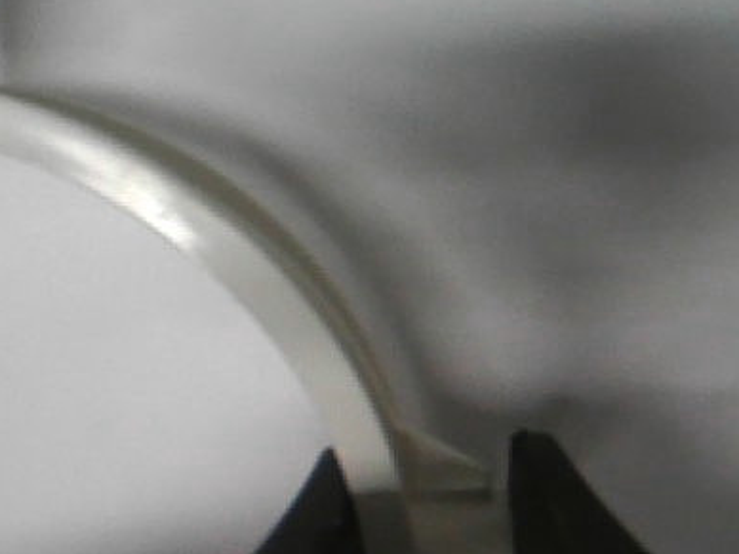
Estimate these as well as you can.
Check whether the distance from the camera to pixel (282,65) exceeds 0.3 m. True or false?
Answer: False.
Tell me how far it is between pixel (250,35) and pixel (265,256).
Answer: 0.042 m.
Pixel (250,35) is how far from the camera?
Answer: 0.127 m.
